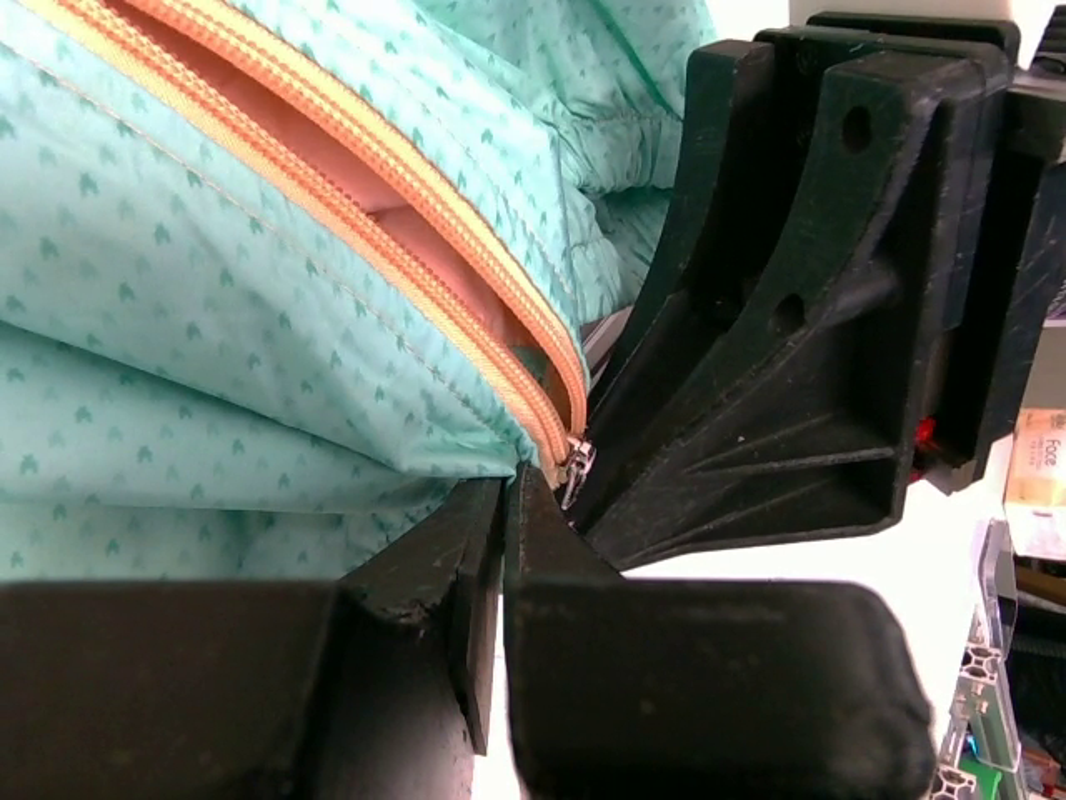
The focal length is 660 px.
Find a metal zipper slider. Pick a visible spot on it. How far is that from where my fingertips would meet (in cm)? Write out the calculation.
Where the fingertips would meet: pixel (506, 479), depth ~ 14.9 cm
Metal zipper slider: pixel (583, 454), depth ~ 15.4 cm
Forward = object depth - fingertip depth = 15.4 - 14.9 = 0.5 cm
Right of the fingertips ~ 1.8 cm
Down from the fingertips ~ -0.5 cm
Total distance = sqrt(forward**2 + right**2 + down**2) = sqrt(0.5**2 + 1.8**2 + (-0.5)**2) = 1.9 cm
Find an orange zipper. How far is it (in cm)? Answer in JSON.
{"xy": [212, 24], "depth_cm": 9.3}
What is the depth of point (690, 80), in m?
0.148
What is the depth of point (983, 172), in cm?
10.8
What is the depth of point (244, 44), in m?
0.095
